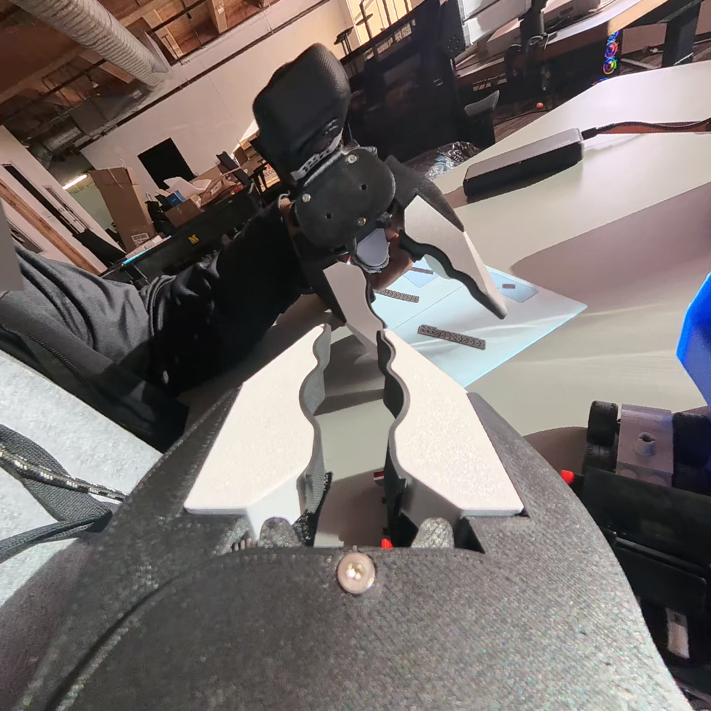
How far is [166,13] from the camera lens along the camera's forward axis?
4.69 meters

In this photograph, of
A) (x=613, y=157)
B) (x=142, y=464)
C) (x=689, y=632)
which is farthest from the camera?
(x=613, y=157)

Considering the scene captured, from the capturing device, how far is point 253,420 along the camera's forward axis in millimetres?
83

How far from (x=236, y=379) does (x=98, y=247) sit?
9.619 ft

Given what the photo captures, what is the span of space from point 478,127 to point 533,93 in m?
0.23

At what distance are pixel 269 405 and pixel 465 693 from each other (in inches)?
2.71

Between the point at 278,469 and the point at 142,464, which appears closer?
the point at 278,469

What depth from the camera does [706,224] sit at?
0.711ft

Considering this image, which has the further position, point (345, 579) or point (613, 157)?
point (613, 157)

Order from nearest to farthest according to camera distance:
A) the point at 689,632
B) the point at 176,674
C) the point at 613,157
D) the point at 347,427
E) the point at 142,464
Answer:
1. the point at 176,674
2. the point at 689,632
3. the point at 347,427
4. the point at 142,464
5. the point at 613,157

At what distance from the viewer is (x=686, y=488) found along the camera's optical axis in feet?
0.36

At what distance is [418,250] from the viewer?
224 millimetres

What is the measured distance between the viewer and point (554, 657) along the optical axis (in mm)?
42

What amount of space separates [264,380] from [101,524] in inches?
7.91

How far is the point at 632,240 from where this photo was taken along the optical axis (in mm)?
236

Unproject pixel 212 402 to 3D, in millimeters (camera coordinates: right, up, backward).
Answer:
(-154, -50, -333)

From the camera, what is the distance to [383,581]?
1.95 inches

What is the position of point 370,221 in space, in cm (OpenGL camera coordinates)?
(1.0, 9.1, -21.4)

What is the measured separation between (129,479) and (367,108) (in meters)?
1.46

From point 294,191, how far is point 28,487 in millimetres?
243

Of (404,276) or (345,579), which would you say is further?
(404,276)

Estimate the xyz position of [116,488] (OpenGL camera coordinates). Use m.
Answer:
(-0.176, -0.098, -0.228)

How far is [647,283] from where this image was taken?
20.4cm
